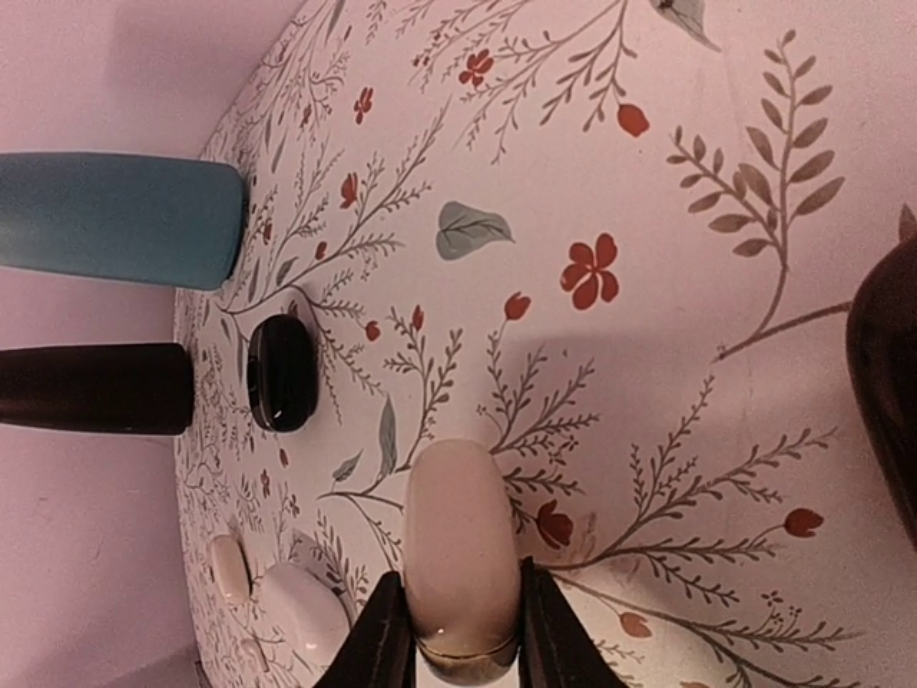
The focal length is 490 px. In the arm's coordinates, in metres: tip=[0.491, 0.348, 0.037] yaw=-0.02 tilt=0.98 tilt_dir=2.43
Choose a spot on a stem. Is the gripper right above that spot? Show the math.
Stem: pixel (836, 308)
Going straight down, the gripper lands at: (548, 561)
Error right in the image ≈ 0.068 m
Error up in the image ≈ 0.052 m
Image right, in the arm's axes = (cos(yaw), sin(yaw)) = (cos(-0.02), sin(-0.02)) = (1.000, -0.020)
Image up, in the arm's axes = (-sin(yaw), cos(yaw)) = (0.020, 1.000)
Move = error right × image right + error up × image up = 0.068 × (1.000, -0.020) + 0.052 × (0.020, 1.000) = (0.069, 0.051) m
Target = tip + move = (0.491, 0.348) + (0.069, 0.051) = (0.560, 0.399) m
Distance to move = √(0.069² + 0.051²) = 0.086 m
Lined up (within 0.02 m)? 0.086 ≥ 0.02, so no
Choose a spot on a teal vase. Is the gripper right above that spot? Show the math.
Teal vase: pixel (132, 218)
Going straight down, the gripper lands at: (548, 561)
Error right in the image ≈ -0.250 m
Error up in the image ≈ 0.155 m
Image right, in the arm's axes = (cos(yaw), sin(yaw)) = (cos(-0.02), sin(-0.02)) = (1.000, -0.020)
Image up, in the arm's axes = (-sin(yaw), cos(yaw)) = (0.020, 1.000)
Move = error right × image right + error up × image up = -0.250 × (1.000, -0.020) + 0.155 × (0.020, 1.000) = (-0.247, 0.160) m
Target = tip + move = (0.491, 0.348) + (-0.247, 0.160) = (0.244, 0.508) m
Distance to move = √((-0.247)² + 0.160²) = 0.294 m
Lined up (within 0.02 m)? 0.294 ≥ 0.02, so no
